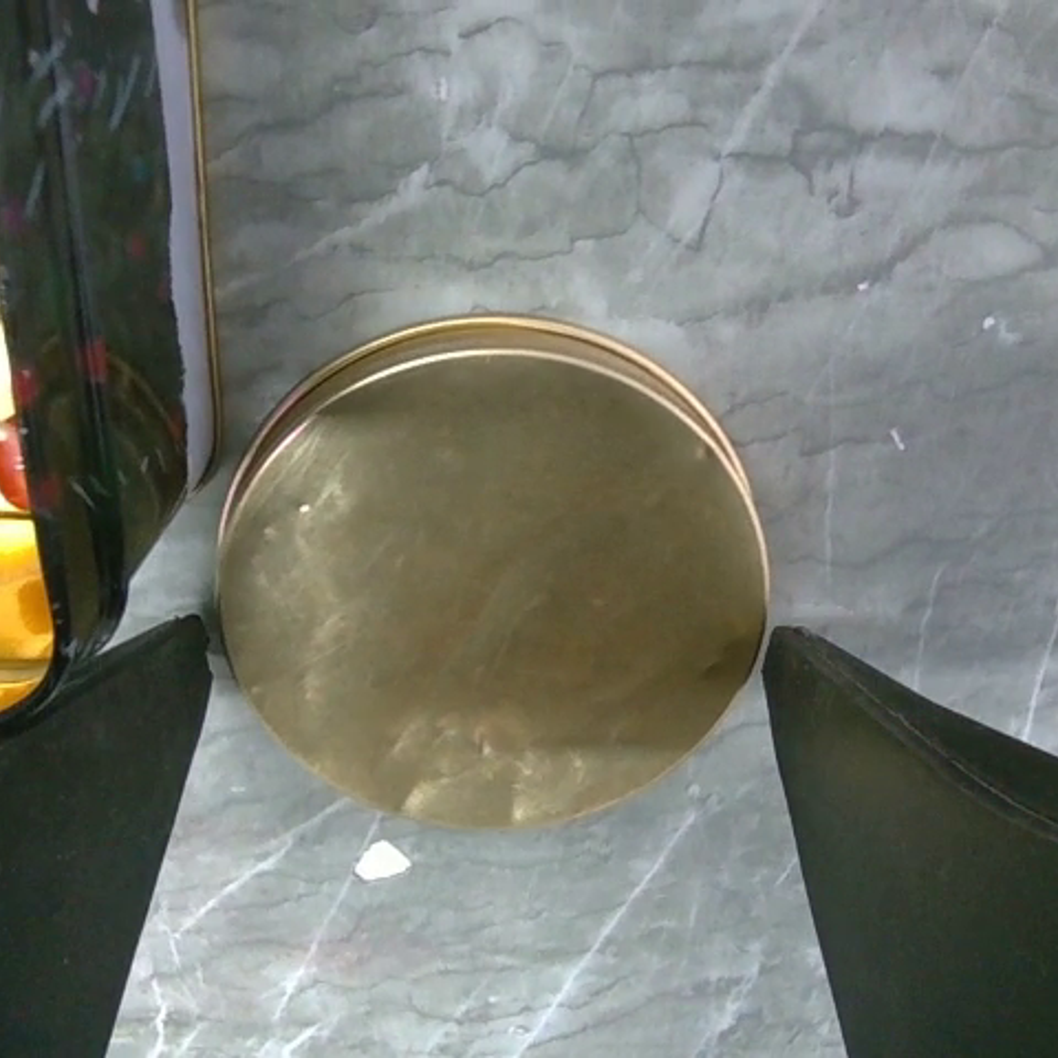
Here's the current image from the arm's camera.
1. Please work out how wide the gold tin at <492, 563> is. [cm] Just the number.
8.1
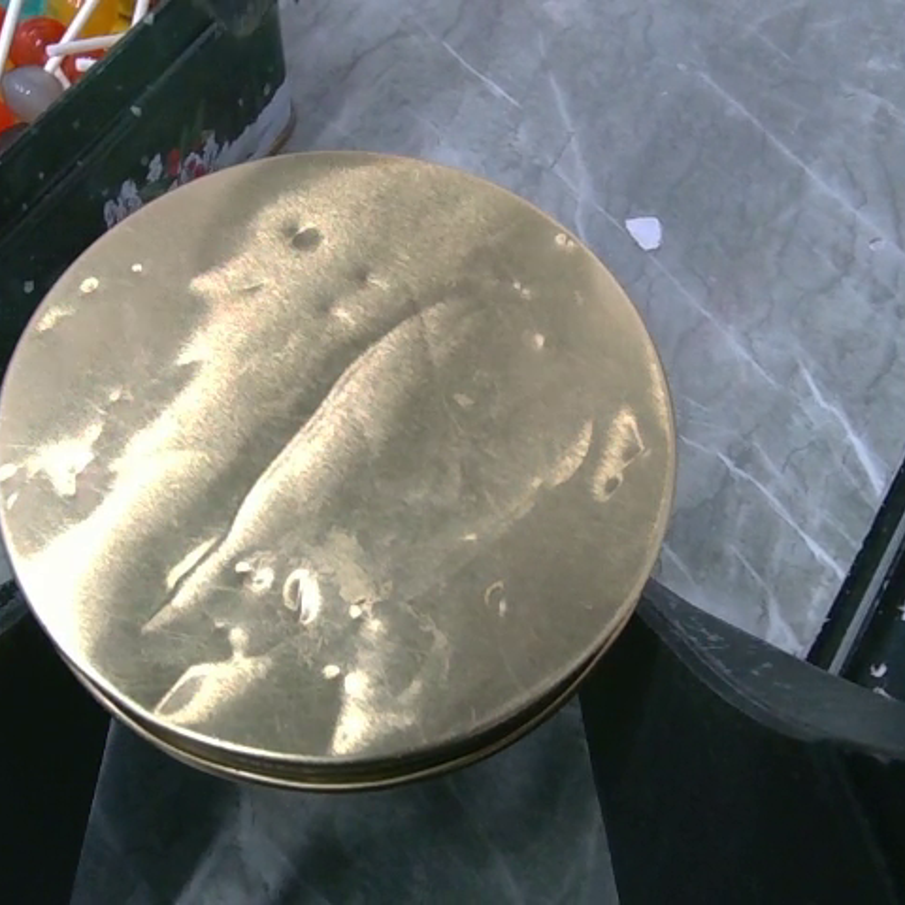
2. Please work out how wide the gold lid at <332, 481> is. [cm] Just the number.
7.8
